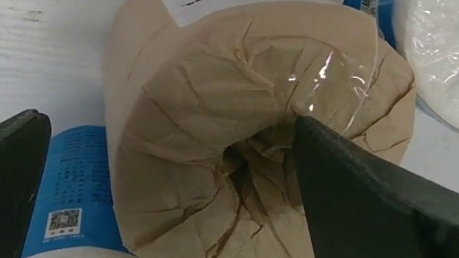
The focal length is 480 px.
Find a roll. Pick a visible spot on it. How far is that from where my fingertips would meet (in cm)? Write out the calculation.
Where the fingertips would meet: at (168, 123), depth ~ 14.9 cm
Roll: at (231, 57), depth ~ 13.5 cm
Ahead = object depth - fingertip depth = 13.5 - 14.9 = -1.4 cm
Right of the fingertips ~ 1.8 cm
Down from the fingertips ~ -2.0 cm
Distance = sqrt(ahead**2 + right**2 + down**2) = sqrt((-1.4)**2 + 1.8**2 + (-2.0)**2) = 3.0 cm
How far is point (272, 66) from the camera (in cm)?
13.7
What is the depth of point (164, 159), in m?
0.14
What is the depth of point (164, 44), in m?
0.14
